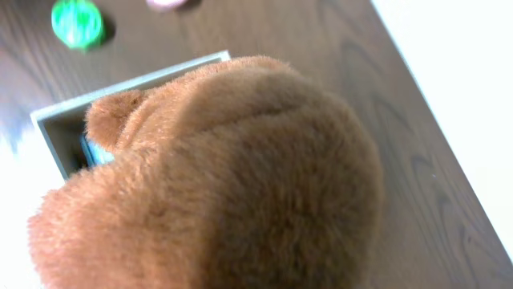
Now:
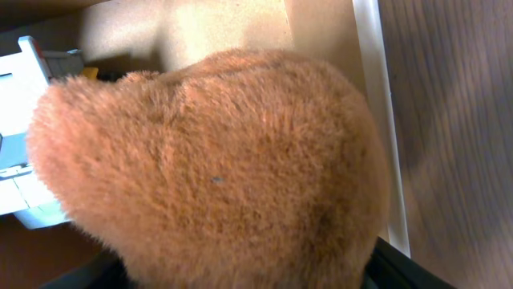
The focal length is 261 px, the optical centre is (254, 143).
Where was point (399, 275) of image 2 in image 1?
on the gripper
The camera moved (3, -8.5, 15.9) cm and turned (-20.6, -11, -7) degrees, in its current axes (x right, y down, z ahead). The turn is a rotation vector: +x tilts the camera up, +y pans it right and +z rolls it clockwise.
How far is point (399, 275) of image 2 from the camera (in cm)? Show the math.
Match in image 1: it moves with the camera, so can't triangulate
Estimated depth: about 6.2 cm
